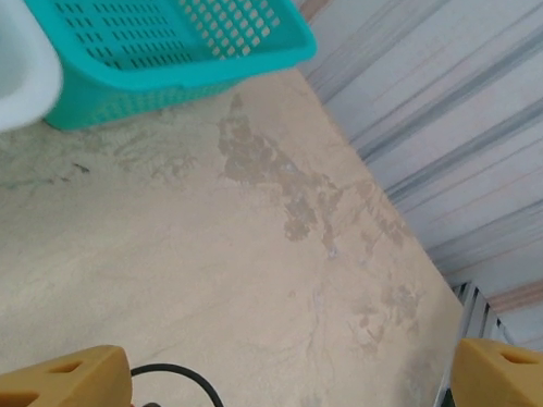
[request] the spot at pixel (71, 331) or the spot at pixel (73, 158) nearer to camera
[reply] The spot at pixel (71, 331).
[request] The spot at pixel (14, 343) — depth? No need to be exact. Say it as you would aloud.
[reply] Twenty-three centimetres.
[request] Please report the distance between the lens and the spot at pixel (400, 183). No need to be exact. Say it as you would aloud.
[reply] Sixty-four centimetres.
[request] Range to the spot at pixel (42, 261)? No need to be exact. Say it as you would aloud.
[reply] Twenty-six centimetres.
